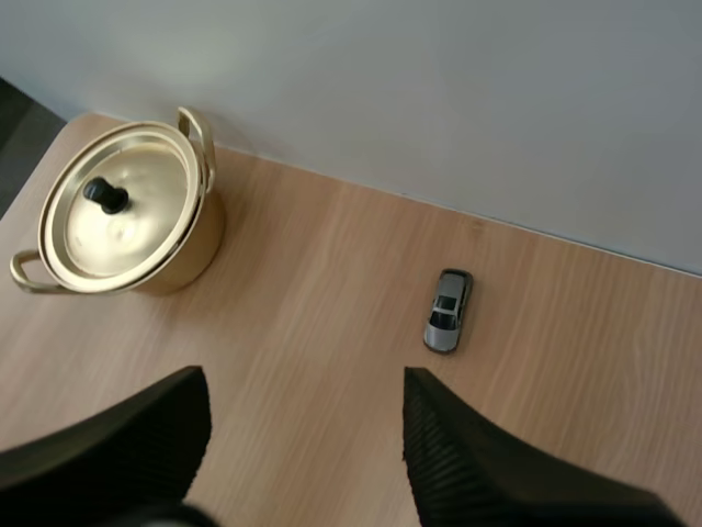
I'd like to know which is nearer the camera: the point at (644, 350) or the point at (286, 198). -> point at (644, 350)
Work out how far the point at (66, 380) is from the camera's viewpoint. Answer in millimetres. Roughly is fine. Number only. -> 425
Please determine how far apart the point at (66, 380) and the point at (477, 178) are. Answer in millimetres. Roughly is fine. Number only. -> 435
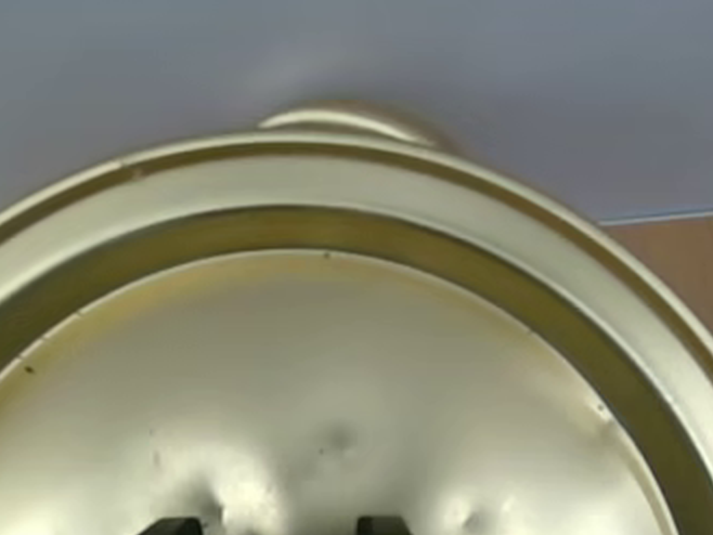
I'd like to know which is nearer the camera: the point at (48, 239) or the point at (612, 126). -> point at (48, 239)
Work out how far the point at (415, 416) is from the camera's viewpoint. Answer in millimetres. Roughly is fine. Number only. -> 141
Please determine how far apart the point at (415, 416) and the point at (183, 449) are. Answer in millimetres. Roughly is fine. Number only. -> 39
